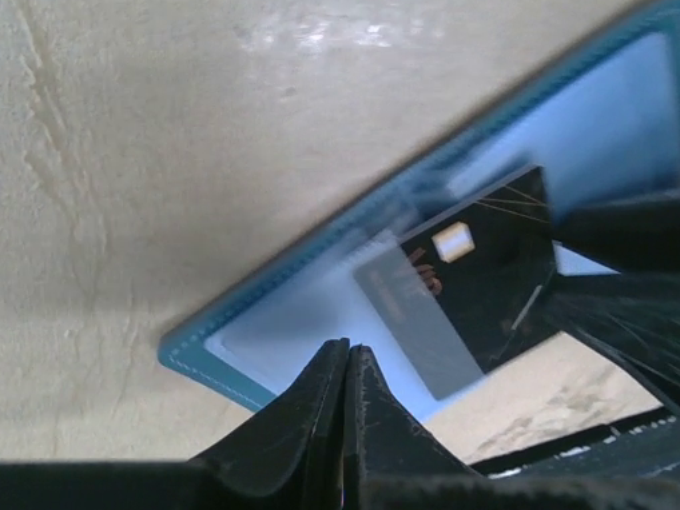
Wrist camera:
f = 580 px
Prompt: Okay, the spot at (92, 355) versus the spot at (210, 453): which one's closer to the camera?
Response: the spot at (210, 453)

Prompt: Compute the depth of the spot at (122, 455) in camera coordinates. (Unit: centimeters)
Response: 18.3 cm

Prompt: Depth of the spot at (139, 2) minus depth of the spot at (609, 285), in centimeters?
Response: -3.7 cm

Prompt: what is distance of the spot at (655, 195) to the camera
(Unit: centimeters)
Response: 15.1 cm

